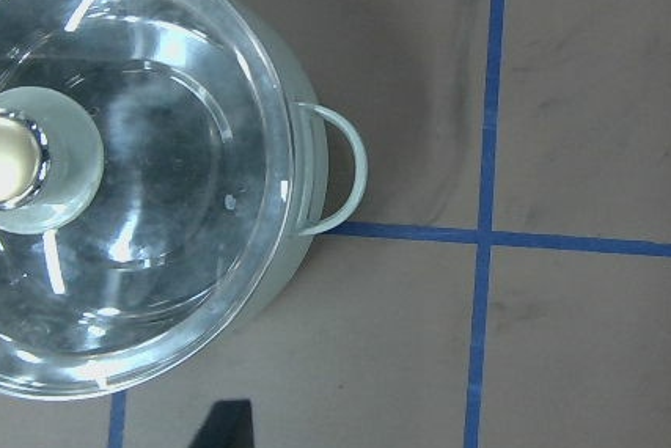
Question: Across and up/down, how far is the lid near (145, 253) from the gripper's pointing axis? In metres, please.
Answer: Left by 0.159 m; down by 0.023 m.

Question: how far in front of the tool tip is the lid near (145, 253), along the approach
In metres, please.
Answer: Approx. 0.233 m.

